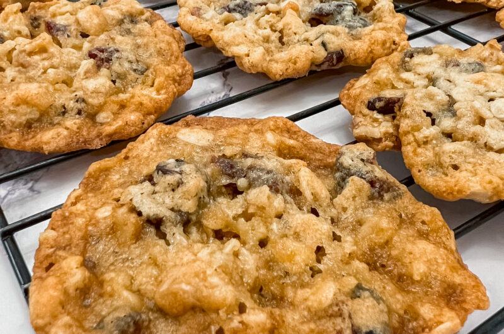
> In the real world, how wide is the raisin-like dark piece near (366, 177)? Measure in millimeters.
8 mm
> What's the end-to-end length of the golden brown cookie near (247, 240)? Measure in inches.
3.1 in
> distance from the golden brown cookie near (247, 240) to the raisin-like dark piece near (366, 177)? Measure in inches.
1.2 in
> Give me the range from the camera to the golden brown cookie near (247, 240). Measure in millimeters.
131 mm
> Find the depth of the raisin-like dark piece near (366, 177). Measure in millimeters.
142 mm
